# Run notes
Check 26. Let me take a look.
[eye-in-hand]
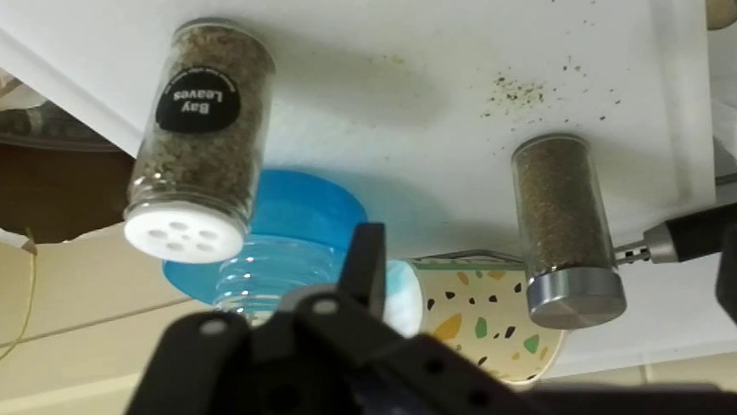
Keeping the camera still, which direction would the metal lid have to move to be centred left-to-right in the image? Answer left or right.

Left

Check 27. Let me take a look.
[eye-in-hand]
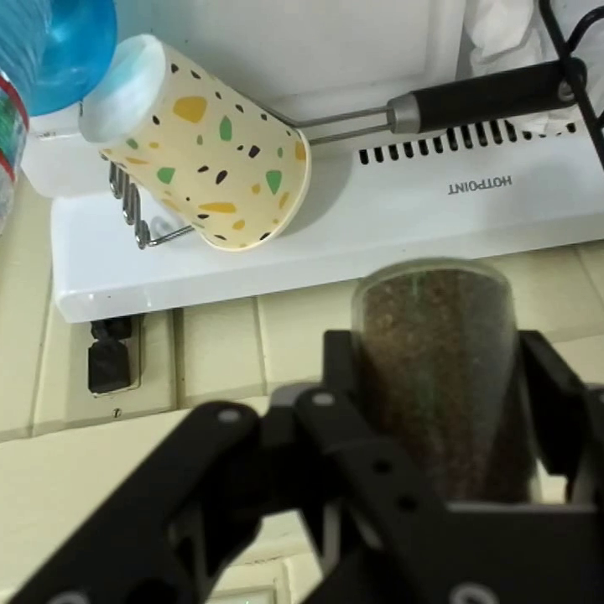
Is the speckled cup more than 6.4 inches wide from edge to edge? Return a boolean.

False

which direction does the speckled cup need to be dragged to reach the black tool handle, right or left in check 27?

Right

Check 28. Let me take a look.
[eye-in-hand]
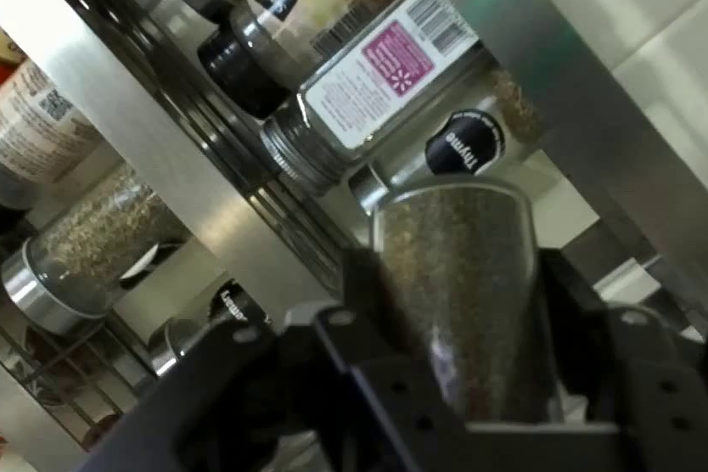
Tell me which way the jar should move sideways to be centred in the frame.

Right

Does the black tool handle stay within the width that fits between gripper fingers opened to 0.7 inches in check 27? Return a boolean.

False

